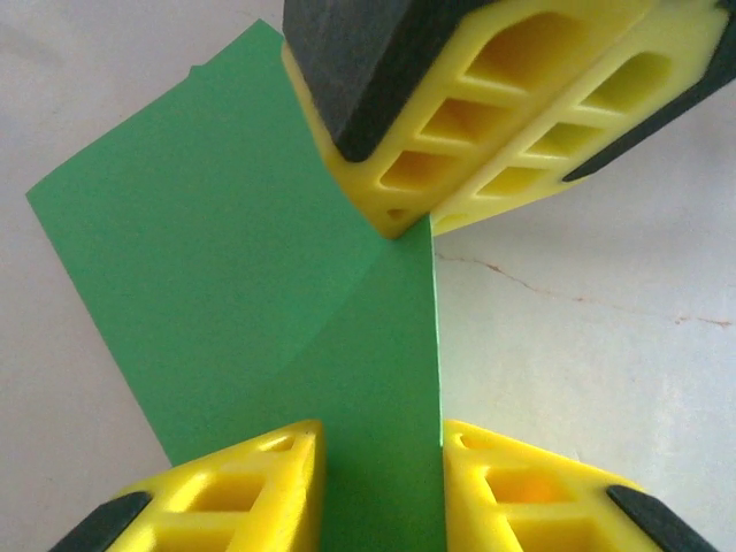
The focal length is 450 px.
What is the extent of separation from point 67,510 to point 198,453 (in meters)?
0.034

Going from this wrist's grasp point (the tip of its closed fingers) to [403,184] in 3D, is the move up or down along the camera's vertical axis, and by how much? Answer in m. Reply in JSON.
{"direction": "up", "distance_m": 0.049}

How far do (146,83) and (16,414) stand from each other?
113 millimetres

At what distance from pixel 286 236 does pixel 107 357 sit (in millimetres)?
59

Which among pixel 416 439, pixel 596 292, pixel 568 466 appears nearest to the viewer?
pixel 568 466

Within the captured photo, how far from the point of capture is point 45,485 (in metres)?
0.111

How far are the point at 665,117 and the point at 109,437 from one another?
136mm

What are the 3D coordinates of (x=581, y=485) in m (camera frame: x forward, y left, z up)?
(0.064, -0.030, -0.030)

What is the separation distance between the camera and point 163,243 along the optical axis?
13.2 cm

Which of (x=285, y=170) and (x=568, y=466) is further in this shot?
(x=285, y=170)

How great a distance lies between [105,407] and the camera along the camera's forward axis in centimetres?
11.7

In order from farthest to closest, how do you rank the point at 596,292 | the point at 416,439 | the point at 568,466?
the point at 596,292
the point at 416,439
the point at 568,466

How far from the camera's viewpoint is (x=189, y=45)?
164 millimetres

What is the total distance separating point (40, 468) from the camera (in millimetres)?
112

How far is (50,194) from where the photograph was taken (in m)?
0.143

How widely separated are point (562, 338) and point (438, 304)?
0.033 meters

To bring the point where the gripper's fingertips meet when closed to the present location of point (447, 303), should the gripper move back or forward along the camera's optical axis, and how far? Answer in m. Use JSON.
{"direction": "forward", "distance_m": 0.027}

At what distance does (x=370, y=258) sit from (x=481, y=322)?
3.4cm

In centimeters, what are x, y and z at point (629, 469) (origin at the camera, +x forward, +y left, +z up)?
(10.3, -6.0, -4.5)

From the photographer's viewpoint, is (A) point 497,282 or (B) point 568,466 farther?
(A) point 497,282

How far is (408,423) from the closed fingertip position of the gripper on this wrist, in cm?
1.0

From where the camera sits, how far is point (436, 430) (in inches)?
3.72

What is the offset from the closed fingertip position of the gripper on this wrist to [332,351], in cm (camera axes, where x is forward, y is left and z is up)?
(2.1, 1.1, 1.6)

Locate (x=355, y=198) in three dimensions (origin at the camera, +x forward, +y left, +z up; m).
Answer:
(0.071, 0.002, 0.012)

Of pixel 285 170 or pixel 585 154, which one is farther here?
pixel 285 170

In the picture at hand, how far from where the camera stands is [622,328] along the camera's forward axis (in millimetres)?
115

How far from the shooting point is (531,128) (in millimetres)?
62
